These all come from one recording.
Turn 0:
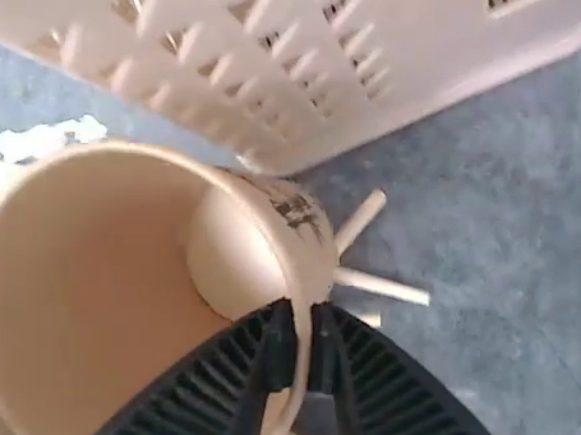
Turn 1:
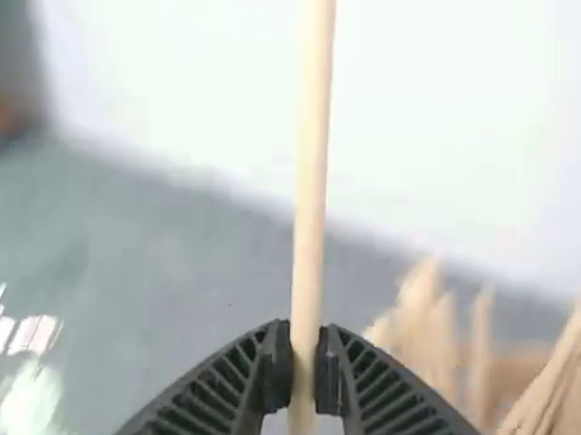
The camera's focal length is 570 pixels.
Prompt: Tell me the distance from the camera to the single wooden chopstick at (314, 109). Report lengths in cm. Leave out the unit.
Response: 11.1

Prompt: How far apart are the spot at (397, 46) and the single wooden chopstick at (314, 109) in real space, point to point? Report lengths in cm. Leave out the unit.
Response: 35.7

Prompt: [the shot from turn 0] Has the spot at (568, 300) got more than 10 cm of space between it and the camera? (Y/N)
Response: Y

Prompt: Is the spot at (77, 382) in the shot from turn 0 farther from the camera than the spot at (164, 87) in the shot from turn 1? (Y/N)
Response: N

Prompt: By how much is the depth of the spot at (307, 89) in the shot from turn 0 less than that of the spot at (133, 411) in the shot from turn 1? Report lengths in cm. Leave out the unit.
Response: 22.2

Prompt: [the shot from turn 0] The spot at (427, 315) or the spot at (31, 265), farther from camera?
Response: spot at (427, 315)

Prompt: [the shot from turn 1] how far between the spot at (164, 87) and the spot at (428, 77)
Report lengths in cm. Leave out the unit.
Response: 25.6

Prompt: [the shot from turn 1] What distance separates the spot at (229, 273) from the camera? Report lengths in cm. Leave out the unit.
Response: 48.9

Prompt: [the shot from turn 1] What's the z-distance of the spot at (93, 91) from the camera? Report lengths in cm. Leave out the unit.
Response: 60.3

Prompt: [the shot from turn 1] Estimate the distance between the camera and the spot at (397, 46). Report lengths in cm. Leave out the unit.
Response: 44.1

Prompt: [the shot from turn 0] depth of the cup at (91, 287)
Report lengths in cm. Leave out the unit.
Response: 17.5

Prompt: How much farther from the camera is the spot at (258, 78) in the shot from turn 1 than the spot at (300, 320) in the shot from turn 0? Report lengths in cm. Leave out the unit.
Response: 38.5

